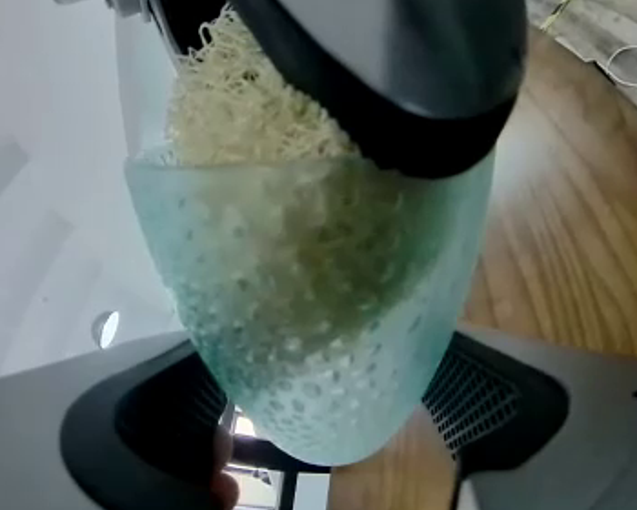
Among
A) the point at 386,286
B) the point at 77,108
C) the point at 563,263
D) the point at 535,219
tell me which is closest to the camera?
the point at 386,286

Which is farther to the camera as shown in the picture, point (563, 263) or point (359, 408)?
point (563, 263)

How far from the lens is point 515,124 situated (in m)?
0.294

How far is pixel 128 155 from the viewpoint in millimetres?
2029

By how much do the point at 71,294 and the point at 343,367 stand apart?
4750mm

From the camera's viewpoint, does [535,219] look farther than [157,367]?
Yes

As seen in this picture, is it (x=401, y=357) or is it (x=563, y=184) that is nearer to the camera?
(x=401, y=357)

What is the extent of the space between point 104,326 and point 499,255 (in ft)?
12.735

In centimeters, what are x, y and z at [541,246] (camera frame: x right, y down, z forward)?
(22.8, 0.1, 24.0)

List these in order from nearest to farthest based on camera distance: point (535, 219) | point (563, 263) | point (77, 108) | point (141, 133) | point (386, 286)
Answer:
point (386, 286)
point (563, 263)
point (535, 219)
point (77, 108)
point (141, 133)

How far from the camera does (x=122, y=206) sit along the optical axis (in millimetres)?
2687

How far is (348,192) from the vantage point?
3.7 centimetres

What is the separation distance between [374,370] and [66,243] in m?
4.510

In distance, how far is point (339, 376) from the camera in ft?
0.187

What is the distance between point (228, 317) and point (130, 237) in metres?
4.034

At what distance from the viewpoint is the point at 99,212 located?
2812 mm

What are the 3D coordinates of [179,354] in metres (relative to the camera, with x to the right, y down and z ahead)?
(-0.032, 0.024, 0.061)

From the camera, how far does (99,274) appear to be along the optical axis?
12.136ft

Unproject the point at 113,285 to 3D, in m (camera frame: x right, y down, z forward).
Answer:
(-3.386, 0.631, 4.033)

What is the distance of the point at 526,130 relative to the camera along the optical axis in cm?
27.6

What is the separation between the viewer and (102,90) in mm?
1454

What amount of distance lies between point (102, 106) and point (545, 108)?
8.313 feet
